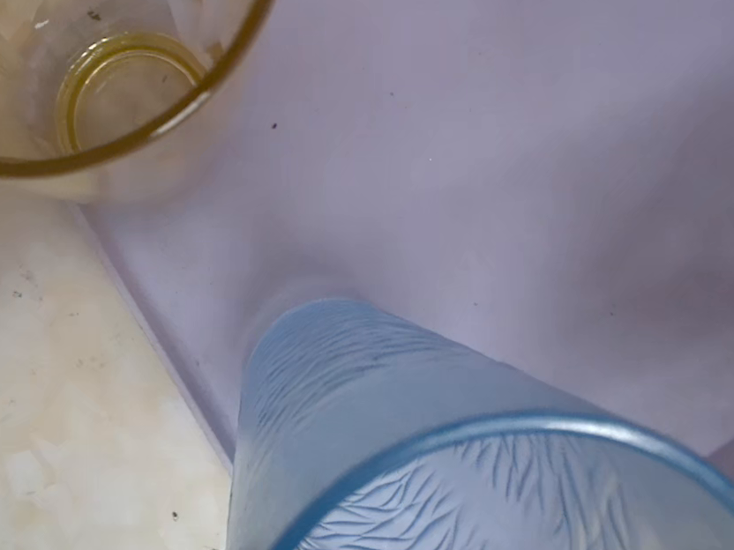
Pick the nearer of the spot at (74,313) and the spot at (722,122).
spot at (74,313)
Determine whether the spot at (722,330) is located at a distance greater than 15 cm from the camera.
Yes
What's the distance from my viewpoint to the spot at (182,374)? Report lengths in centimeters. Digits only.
21.6
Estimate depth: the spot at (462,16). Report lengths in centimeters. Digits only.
24.1
